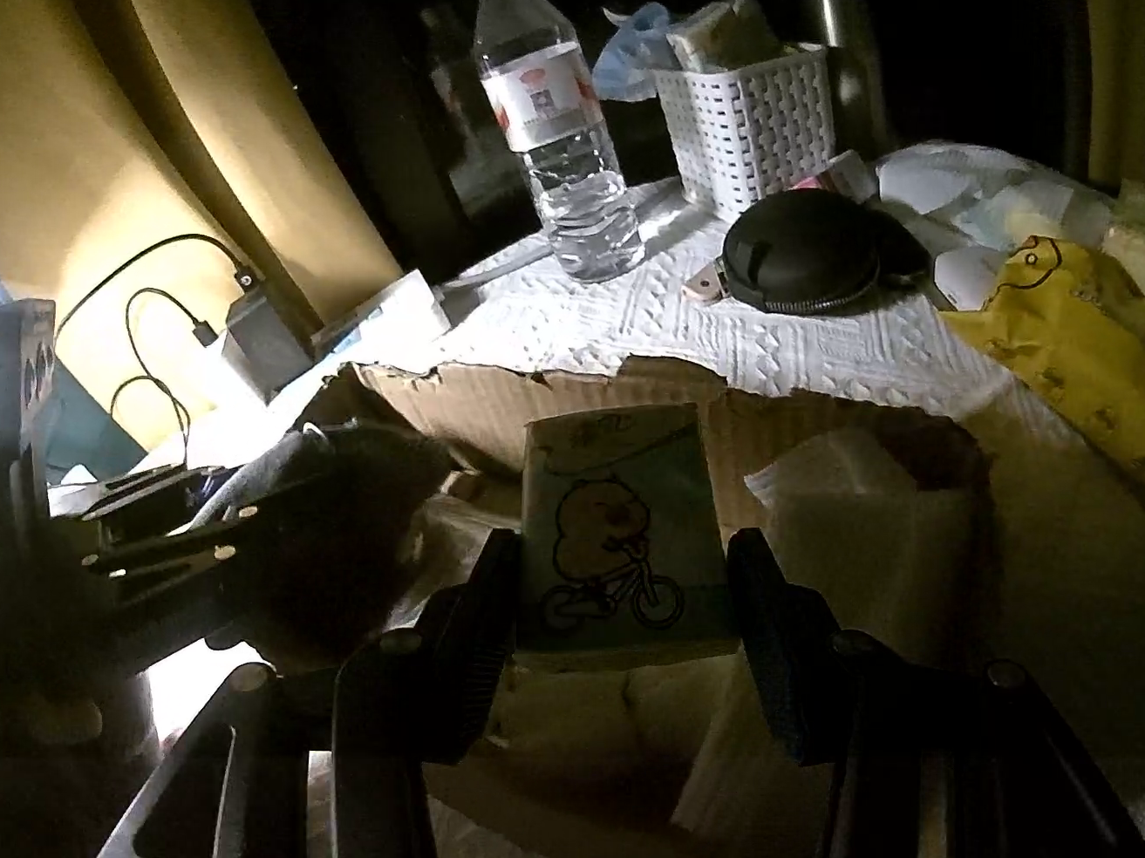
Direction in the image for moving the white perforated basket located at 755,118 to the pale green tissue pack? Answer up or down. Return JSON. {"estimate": "down"}
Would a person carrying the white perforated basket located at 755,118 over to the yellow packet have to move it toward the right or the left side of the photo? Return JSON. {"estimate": "right"}
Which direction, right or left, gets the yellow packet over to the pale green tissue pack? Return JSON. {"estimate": "left"}
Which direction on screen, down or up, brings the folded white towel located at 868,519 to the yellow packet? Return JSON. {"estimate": "up"}
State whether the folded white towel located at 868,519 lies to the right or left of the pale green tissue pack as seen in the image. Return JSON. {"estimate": "right"}
